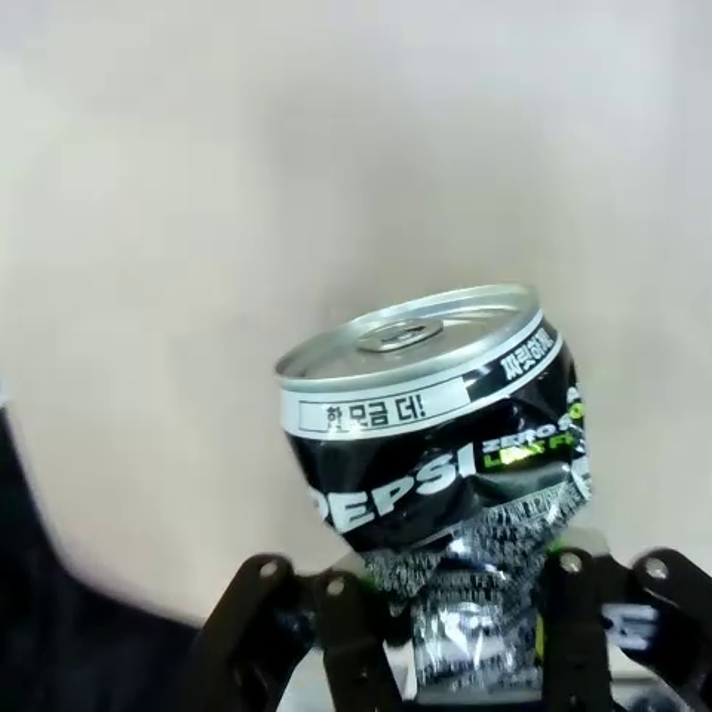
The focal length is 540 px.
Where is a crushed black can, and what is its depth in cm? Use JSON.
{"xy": [430, 430], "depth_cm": 10.0}
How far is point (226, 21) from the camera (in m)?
0.127
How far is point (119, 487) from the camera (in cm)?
21.7
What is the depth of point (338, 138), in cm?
14.3
